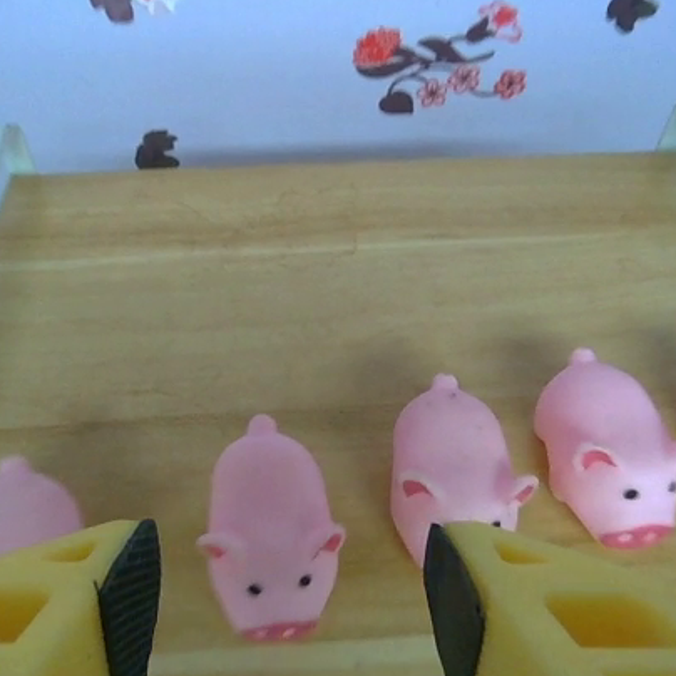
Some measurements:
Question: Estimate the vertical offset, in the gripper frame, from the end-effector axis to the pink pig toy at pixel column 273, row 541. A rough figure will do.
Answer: It's 4 centimeters down.

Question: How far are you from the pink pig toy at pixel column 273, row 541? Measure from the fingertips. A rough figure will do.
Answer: That's about 5 centimeters.

